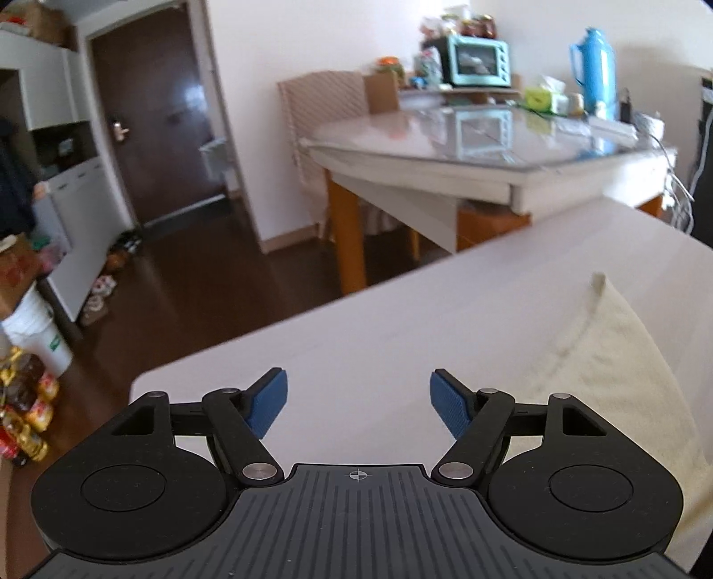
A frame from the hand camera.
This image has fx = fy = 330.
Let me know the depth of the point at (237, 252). 6.6 feet
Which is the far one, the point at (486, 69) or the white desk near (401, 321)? The point at (486, 69)
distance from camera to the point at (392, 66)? 4.8 feet
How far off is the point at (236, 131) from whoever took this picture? 4.9 feet
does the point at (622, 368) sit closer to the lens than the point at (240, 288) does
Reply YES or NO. YES
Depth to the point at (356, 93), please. 4.8 feet
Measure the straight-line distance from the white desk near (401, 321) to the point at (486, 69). 6.3 feet
